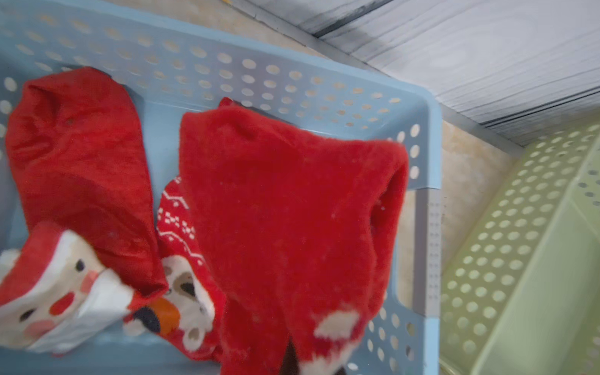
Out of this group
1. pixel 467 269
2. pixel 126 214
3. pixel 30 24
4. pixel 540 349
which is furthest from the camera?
pixel 540 349

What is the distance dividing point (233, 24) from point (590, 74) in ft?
1.026

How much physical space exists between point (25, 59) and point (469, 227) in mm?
396

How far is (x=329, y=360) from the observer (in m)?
0.065

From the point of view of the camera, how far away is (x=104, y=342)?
0.592ft

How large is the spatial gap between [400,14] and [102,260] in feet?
0.933

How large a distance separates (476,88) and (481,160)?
0.249 feet

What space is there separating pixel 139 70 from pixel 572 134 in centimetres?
39.7

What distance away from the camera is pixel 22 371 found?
0.166 meters

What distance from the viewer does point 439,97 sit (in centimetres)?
29.1

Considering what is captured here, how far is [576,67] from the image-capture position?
0.216 m

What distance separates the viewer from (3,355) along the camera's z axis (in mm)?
167

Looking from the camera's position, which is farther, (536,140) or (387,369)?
(536,140)

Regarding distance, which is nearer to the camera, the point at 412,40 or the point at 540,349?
the point at 412,40

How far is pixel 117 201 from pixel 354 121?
0.625 feet

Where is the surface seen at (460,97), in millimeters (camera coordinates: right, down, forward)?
(178, -93, 282)

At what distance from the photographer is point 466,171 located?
0.932 ft

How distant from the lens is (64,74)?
6.48 inches

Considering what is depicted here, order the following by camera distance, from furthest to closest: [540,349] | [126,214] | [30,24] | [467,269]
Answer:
[540,349]
[467,269]
[126,214]
[30,24]

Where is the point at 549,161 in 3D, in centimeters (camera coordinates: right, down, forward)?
(25.2, -2.5, 25.3)

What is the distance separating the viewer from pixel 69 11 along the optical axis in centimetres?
13.4

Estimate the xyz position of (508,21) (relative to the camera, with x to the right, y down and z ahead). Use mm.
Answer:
(163, -121, 200)

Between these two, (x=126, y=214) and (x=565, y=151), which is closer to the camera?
(x=126, y=214)
